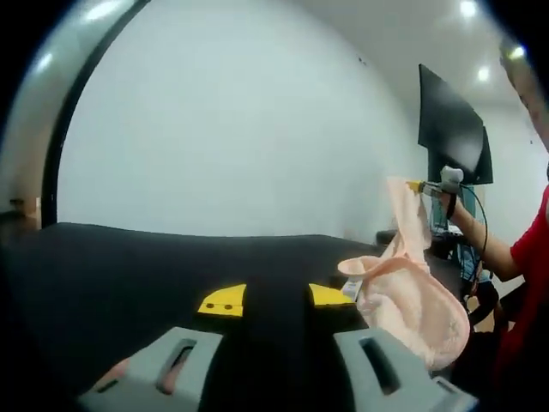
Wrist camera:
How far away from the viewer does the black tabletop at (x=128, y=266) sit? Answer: Looks like 9in.
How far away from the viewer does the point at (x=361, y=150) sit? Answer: Looks like 43in.
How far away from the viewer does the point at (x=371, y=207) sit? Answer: Looks like 48in.
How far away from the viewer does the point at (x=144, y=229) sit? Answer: Looks like 19in.
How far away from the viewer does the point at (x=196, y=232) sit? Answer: Looks like 23in.
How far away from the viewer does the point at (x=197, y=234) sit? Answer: Looks like 24in.
